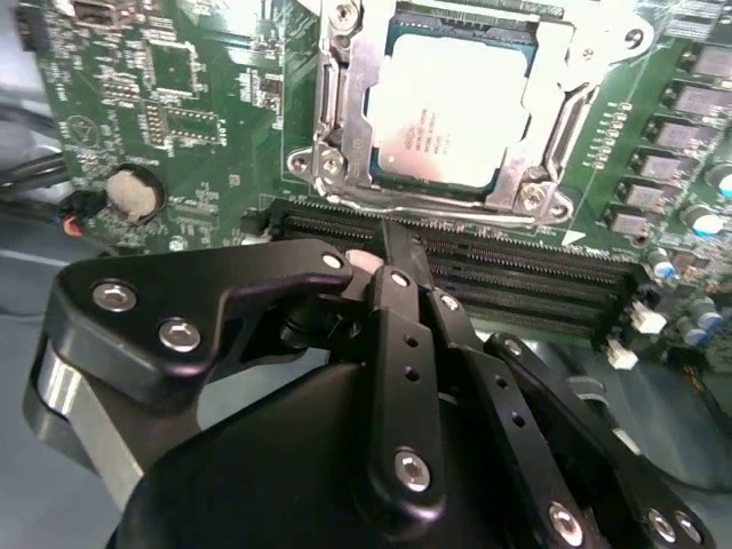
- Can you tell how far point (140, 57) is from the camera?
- ~6.0 inches
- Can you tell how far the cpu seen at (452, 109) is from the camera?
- ~5.5 inches
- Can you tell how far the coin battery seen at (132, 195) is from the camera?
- ~7.0 inches
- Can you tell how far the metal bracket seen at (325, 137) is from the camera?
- ~6.1 inches
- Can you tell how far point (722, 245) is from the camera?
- ~6.3 inches
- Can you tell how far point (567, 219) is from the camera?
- ~6.5 inches
